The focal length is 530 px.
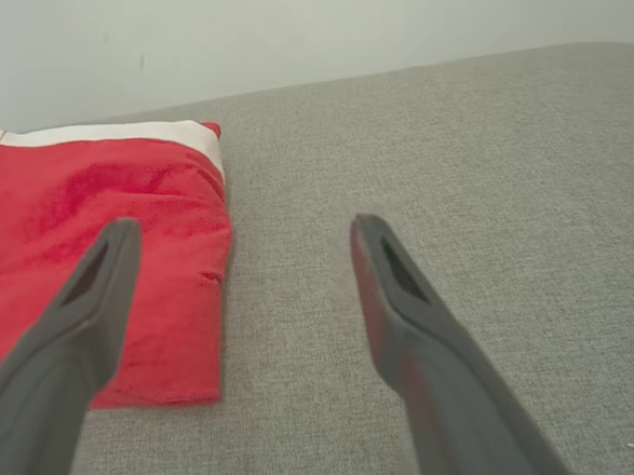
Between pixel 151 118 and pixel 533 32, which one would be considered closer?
pixel 151 118

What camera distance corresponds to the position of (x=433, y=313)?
84 mm

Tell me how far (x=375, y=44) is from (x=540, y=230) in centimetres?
40.5

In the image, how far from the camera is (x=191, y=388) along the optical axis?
196mm

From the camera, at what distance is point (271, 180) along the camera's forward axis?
32.0cm

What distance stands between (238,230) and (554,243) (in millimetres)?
157

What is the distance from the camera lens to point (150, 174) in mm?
265

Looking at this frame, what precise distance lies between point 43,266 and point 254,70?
433 mm

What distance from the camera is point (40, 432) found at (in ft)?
0.21

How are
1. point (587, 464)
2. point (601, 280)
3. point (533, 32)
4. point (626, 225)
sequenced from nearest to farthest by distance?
point (587, 464)
point (601, 280)
point (626, 225)
point (533, 32)

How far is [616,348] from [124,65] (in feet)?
1.85

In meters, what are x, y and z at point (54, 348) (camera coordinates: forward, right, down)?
(0.074, -0.039, 0.016)

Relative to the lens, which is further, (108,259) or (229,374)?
(229,374)

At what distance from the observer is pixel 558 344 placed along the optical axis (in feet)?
0.72

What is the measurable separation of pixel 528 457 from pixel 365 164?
27.1 centimetres

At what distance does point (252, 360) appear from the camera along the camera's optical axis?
0.22 meters

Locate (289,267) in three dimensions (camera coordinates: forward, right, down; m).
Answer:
(0.261, -0.014, 0.014)

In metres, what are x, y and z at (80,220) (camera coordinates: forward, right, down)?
(0.253, -0.119, -0.009)

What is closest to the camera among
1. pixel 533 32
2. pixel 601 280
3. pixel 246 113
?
pixel 601 280

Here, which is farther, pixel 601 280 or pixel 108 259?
pixel 601 280

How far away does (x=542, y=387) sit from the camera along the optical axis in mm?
207

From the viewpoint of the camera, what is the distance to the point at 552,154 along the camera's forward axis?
316 mm

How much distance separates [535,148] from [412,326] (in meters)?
0.28
